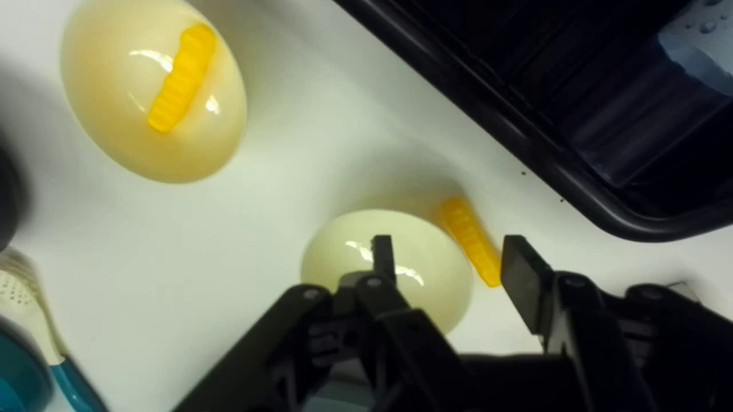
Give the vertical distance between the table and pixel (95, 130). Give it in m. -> 0.032
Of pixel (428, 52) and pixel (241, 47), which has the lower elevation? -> pixel (241, 47)
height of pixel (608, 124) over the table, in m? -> 0.019
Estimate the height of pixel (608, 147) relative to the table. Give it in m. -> 0.028
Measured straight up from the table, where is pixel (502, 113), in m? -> 0.031
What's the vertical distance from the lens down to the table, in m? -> 0.193
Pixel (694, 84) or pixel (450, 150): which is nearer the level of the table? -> pixel (450, 150)
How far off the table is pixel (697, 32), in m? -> 0.032
